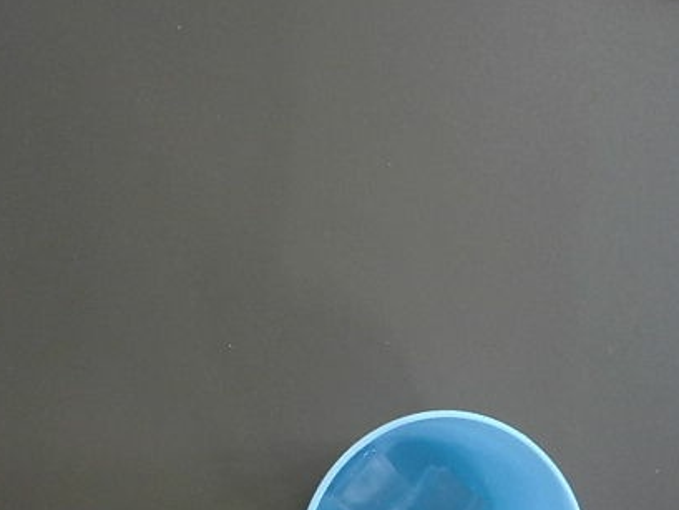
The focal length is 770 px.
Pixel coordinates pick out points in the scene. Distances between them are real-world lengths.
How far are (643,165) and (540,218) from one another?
0.050 meters

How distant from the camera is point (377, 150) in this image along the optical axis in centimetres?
29.7

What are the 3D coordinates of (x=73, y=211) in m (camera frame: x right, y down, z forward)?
(-0.093, -0.015, 0.283)

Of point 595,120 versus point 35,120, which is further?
point 595,120

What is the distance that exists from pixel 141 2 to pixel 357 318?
0.143 m

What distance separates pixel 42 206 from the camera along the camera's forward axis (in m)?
0.282

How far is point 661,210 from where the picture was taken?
30.3 centimetres

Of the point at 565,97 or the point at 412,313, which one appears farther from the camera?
the point at 565,97

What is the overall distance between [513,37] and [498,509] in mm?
184

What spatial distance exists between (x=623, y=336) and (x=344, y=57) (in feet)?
0.502

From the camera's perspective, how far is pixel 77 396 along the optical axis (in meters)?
0.271

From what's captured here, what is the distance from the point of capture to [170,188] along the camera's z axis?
0.287 meters

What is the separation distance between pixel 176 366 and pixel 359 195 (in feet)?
0.298

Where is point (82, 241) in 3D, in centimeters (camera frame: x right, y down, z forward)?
(-9.0, -0.4, 28.1)

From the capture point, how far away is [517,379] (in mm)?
285

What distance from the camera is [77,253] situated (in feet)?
0.918

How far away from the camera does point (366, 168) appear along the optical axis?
0.295 meters

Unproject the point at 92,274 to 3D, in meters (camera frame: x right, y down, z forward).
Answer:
(-0.086, 0.007, 0.279)

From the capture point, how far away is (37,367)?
0.890ft

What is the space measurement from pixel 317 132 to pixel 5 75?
0.112 metres
